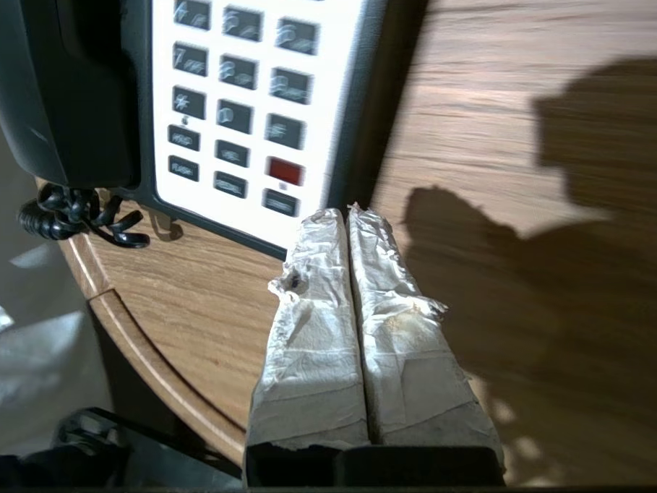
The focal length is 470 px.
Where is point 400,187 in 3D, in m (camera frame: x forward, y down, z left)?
(0.184, -0.023, -0.028)

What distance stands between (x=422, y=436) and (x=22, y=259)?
0.632 m

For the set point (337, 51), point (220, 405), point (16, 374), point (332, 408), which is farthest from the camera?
point (16, 374)

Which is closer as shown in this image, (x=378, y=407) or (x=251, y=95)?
(x=378, y=407)

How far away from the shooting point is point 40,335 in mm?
604

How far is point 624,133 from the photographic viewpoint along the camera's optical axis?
0.497ft

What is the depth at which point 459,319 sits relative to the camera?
19.3 cm

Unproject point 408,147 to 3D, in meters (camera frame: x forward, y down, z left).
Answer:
(0.179, -0.037, -0.030)

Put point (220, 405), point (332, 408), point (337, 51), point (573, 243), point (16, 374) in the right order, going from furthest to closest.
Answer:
point (16, 374) → point (220, 405) → point (573, 243) → point (337, 51) → point (332, 408)

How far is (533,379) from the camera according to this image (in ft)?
0.618

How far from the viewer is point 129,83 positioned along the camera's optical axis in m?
0.172

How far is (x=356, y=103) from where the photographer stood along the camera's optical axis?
144 millimetres

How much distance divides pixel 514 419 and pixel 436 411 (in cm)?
14.6

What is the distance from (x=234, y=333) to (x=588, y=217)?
0.164m

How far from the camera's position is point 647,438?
0.592 ft

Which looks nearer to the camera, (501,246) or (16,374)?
(501,246)

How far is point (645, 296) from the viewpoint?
0.164 meters

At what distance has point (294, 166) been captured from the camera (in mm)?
160

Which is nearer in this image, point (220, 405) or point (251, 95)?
point (251, 95)

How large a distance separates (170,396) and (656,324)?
23.4 centimetres

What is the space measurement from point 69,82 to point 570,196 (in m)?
0.179

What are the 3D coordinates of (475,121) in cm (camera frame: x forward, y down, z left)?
(16.7, -4.4, -5.1)

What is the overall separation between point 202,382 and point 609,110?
224mm
